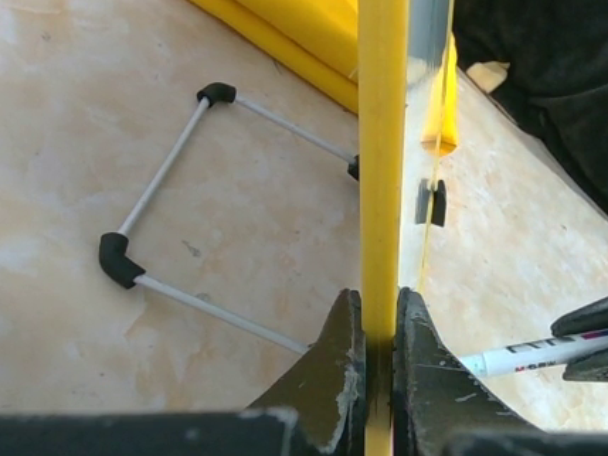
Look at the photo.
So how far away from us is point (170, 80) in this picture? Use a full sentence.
Point (170, 80) is at a depth of 36.2 cm.
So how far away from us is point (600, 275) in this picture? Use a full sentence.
Point (600, 275) is at a depth of 53.4 cm.
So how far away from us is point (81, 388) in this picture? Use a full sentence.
Point (81, 388) is at a depth of 23.5 cm.
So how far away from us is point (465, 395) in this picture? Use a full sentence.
Point (465, 395) is at a depth of 8.1 cm.
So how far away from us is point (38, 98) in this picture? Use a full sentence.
Point (38, 98) is at a depth of 30.4 cm.
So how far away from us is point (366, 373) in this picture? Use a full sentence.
Point (366, 373) is at a depth of 9.2 cm.
